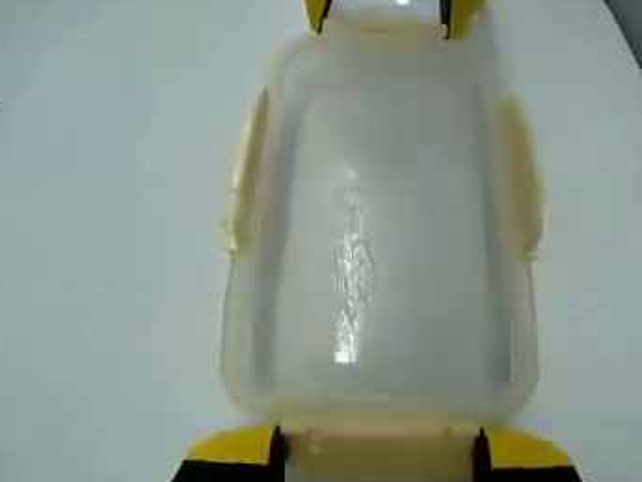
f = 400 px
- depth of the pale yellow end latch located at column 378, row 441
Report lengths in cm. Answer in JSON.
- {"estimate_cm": 10.2}
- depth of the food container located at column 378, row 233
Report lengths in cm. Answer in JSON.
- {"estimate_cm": 17.2}
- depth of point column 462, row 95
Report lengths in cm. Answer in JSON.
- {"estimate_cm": 19.6}
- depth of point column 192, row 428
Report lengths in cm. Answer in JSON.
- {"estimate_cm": 15.2}
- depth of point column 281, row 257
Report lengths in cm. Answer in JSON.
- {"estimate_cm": 17.4}
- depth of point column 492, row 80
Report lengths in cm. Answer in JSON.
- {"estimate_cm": 19.8}
